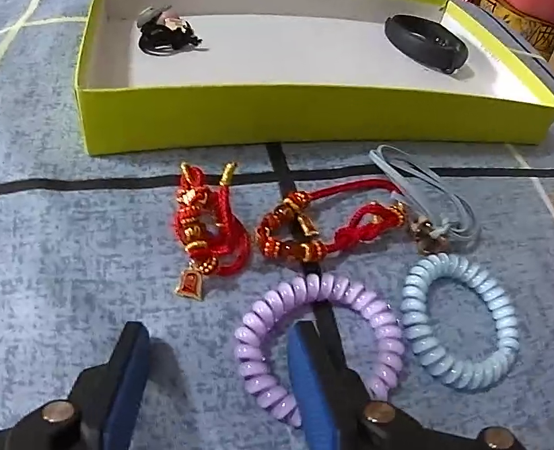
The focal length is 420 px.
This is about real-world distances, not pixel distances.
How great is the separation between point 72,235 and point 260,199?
73 mm

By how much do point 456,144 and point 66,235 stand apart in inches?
7.70

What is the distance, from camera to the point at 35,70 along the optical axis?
0.642ft

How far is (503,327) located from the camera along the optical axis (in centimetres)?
13.7

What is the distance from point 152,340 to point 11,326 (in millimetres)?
48

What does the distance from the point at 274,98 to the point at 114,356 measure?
0.114 m

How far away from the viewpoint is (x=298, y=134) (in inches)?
7.10

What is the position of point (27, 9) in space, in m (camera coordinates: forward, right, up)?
(0.247, -0.187, 0.171)

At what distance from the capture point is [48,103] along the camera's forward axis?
0.179m

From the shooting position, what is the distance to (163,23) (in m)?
0.219

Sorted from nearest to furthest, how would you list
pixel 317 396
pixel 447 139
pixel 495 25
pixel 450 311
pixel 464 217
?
pixel 317 396
pixel 450 311
pixel 464 217
pixel 447 139
pixel 495 25

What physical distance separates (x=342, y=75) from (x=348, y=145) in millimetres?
64

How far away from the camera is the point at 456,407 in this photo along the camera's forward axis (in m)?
0.121

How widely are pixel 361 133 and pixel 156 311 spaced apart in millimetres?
123

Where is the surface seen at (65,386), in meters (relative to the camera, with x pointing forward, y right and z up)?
(0.104, -0.061, -0.048)

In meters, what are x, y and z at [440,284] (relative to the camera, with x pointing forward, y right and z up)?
(0.152, 0.064, -0.023)

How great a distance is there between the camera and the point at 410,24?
0.284m

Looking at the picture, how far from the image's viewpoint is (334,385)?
89 millimetres

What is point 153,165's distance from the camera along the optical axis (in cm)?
16.3

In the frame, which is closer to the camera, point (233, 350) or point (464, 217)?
point (233, 350)

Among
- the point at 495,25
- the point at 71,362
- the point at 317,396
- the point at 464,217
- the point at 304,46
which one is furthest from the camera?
the point at 495,25

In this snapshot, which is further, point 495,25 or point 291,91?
point 495,25

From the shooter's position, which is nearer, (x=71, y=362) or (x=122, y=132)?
(x=71, y=362)
